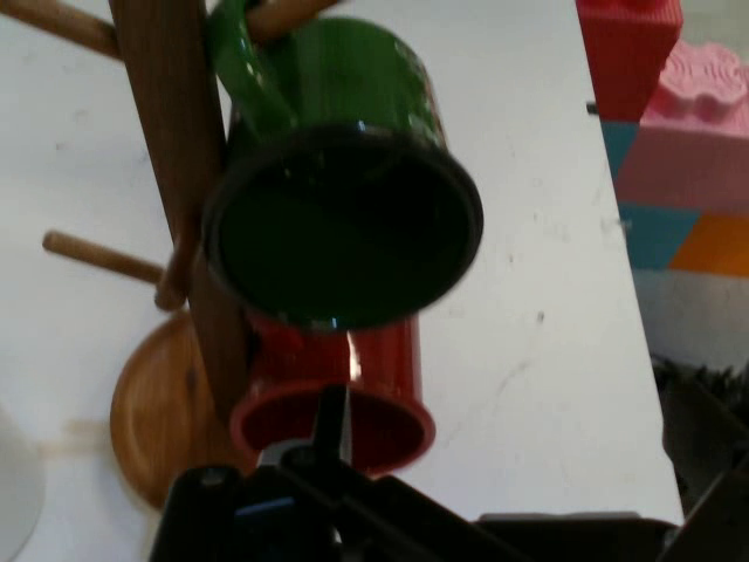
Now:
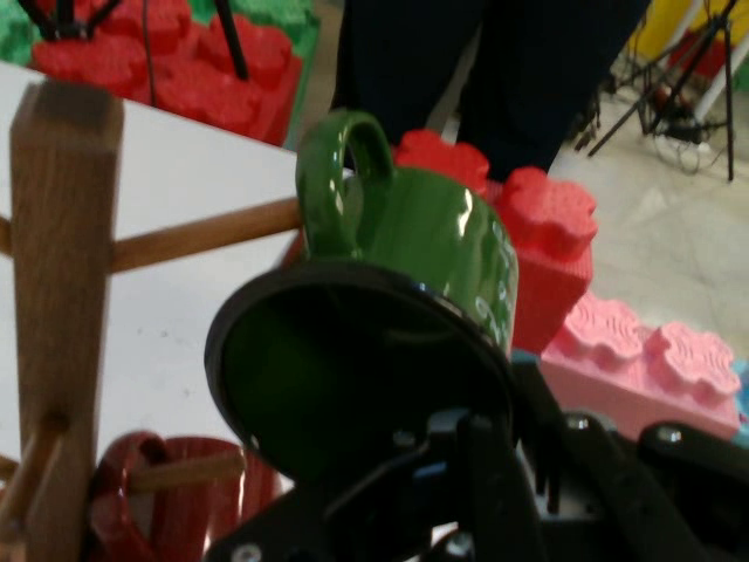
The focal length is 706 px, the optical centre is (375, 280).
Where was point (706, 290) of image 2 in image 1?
out of view
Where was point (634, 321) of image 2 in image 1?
[735, 61]
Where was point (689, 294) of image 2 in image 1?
out of view
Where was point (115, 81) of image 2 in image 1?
out of view
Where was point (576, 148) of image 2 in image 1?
out of view
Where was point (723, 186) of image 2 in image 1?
out of view
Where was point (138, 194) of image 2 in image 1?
hidden
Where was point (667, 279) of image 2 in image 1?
out of view
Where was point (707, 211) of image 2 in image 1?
out of view
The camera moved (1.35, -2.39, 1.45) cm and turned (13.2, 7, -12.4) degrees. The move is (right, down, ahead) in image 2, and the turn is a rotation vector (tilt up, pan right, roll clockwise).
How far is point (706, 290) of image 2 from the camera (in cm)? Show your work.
Match in image 1: out of view, so can't triangulate
Estimated depth ≈ 183.8 cm
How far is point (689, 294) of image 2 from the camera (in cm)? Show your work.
Match in image 1: out of view, so can't triangulate
Estimated depth ≈ 180.5 cm
